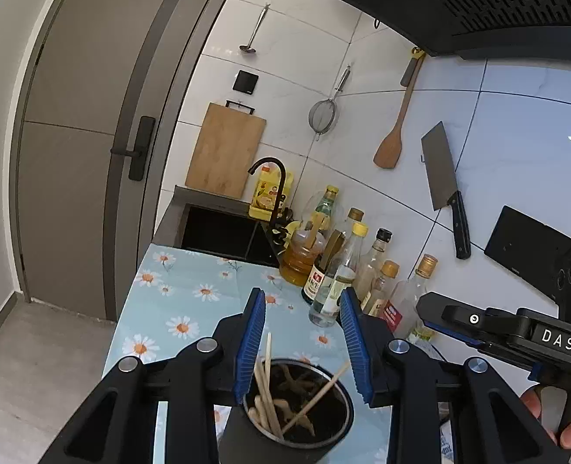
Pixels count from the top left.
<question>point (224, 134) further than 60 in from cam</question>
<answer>no</answer>
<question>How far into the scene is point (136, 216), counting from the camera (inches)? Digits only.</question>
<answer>44.0</answer>
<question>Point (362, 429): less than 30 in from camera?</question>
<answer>yes</answer>
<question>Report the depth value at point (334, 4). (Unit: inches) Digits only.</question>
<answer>35.6</answer>
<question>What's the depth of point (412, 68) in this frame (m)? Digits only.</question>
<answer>0.562</answer>
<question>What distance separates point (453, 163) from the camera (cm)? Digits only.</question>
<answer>45.3</answer>
